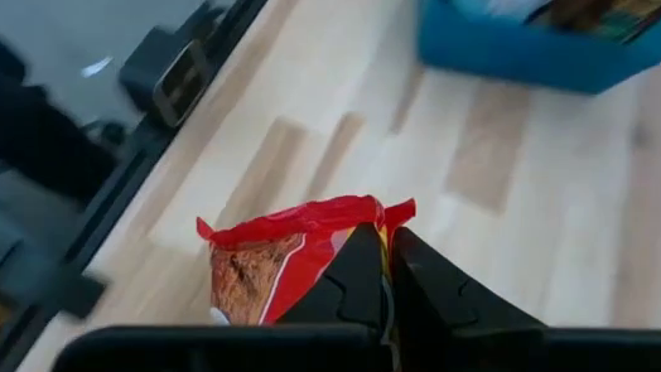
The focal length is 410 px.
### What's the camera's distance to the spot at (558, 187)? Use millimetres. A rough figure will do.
301

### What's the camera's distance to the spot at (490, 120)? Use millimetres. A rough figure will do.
315

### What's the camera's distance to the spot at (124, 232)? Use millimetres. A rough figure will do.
259

